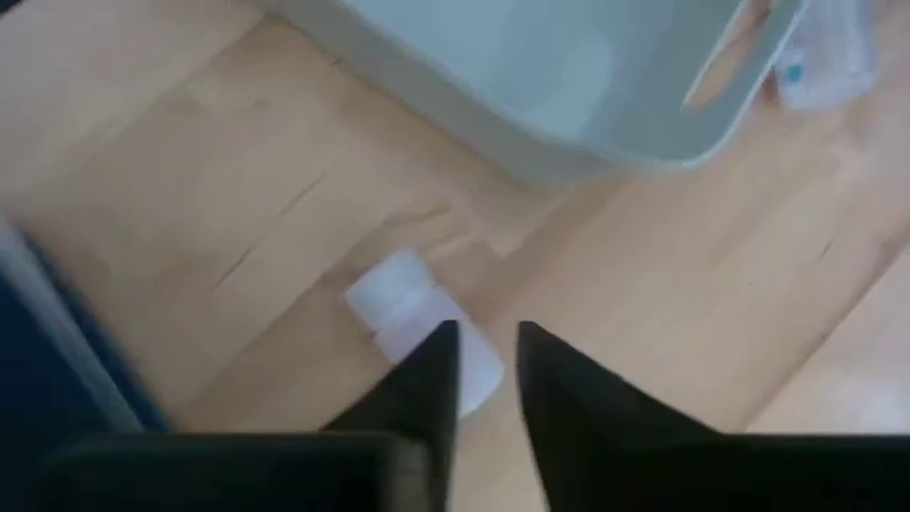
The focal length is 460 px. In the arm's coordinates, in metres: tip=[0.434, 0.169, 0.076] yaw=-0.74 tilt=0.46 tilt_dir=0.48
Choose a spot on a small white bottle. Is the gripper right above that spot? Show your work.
Small white bottle: pixel (403, 305)
Spot straight below the gripper: (445, 315)
Gap right in the picture ≈ -0.017 m
Gap up in the picture ≈ 0.004 m
Picture right, in the arm's axes = (cos(yaw), sin(yaw)) = (cos(-0.74), sin(-0.74)) = (0.738, -0.674)
Picture up, in the arm's axes = (-sin(yaw), cos(yaw)) = (0.674, 0.738)
Move = gap right · picture right + gap up · picture up = -0.017 · (0.738, -0.674) + 0.004 · (0.674, 0.738) = (-0.010, 0.014) m
Target = tip + move = (0.434, 0.169) + (-0.010, 0.014) = (0.424, 0.183) m
Distance to move = √((-0.010)² + 0.014²) = 0.017 m
Lined up (within 0.02 m)? 0.017 < 0.02, so yes
